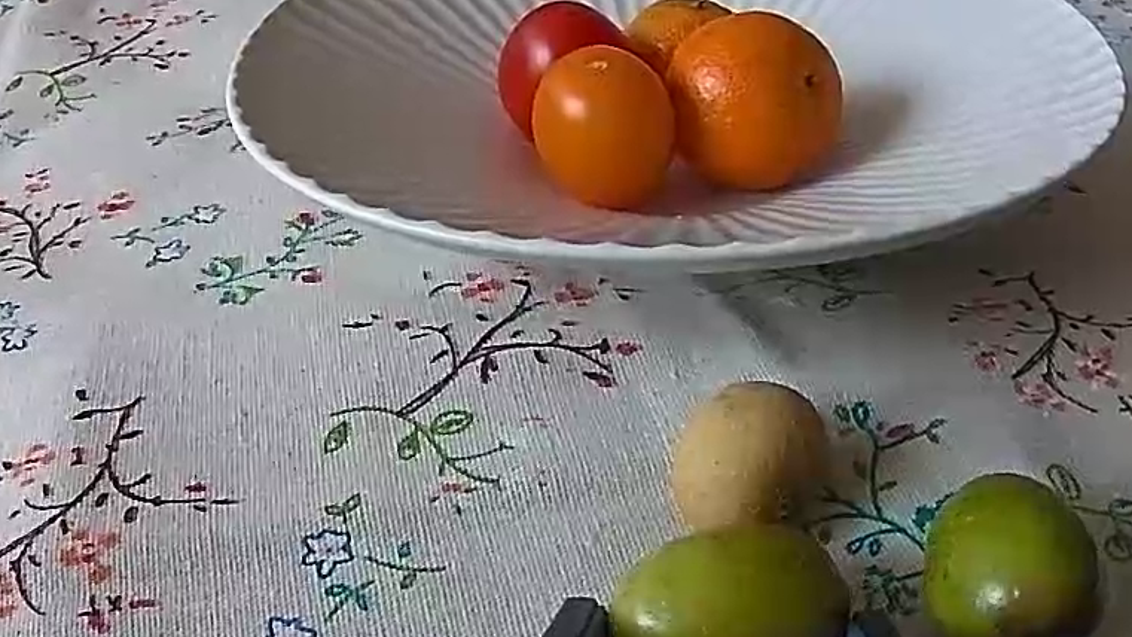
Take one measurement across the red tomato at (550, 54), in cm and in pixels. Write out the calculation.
True size: about 3.1 cm
Edge pixels: (502, 103), (595, 9)
Size in the image = sqrt((595 - 502)^2 + (103 - 9)^2) = 132 px
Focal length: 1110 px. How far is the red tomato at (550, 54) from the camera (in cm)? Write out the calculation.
Distance from the camera = focal length * true size / size in the image = 1110 * 3.1 / 132 = 26.1 cm
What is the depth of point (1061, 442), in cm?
20.6
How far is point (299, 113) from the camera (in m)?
0.225
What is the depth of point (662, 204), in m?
0.248
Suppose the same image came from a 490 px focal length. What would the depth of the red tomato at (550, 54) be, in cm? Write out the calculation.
Distance from the camera = focal length * true size / size in the image = 490 * 3.1 / 132 = 11.5 cm
